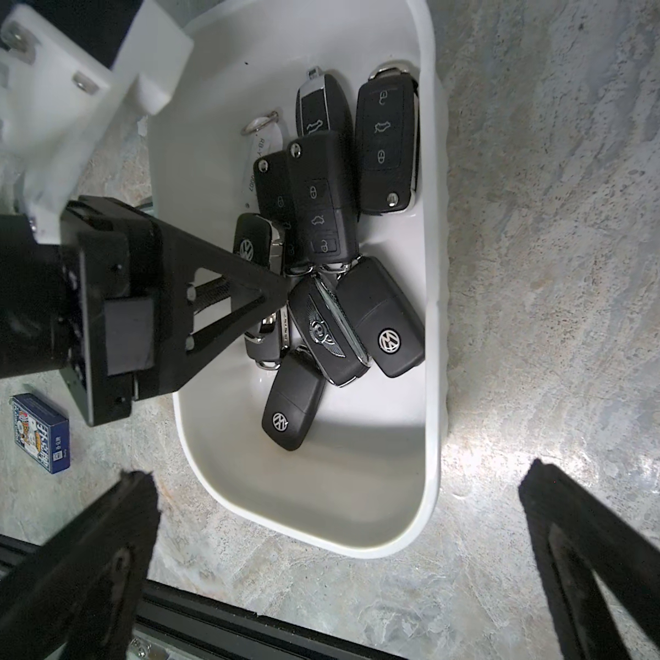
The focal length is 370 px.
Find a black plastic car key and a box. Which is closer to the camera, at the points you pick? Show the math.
Black plastic car key: pixel (320, 166), depth ≈ 20.5 cm
Box: pixel (42, 427), depth ≈ 41.1 cm
Compare the depths: 20.5 < 41.1
Closer: black plastic car key
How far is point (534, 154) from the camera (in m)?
0.18
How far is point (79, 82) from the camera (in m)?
0.12
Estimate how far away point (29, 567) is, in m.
0.06
